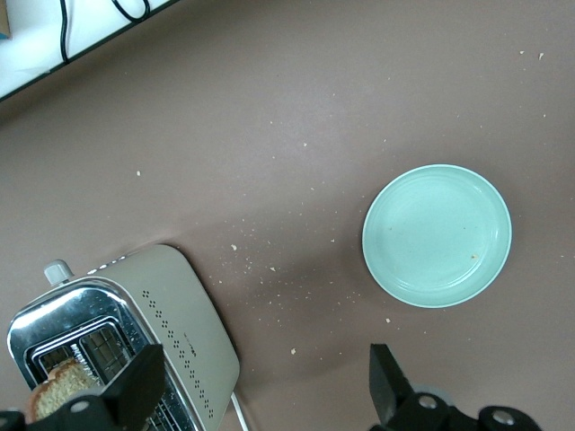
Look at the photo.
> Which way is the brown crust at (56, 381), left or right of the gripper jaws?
The brown crust at (56, 381)? left.
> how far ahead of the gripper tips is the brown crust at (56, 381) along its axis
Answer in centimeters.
17.7 cm ahead.
